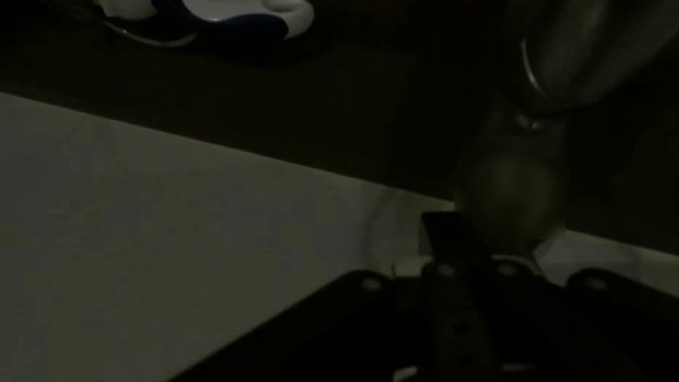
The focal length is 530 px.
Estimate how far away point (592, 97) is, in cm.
15.6
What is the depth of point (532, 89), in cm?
17.3
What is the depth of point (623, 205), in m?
0.327
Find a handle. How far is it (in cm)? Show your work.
Pixel: (250, 16)
Edges: (150, 2), (309, 26)
Span in pixels = sqrt((309 - 150)^2 + (26 - 2)^2) = 161 px
Real span ≈ 10.9 cm
Depth = focal length * real span / span in pixels = 530 * 10.9 / 161 = 35.9 cm
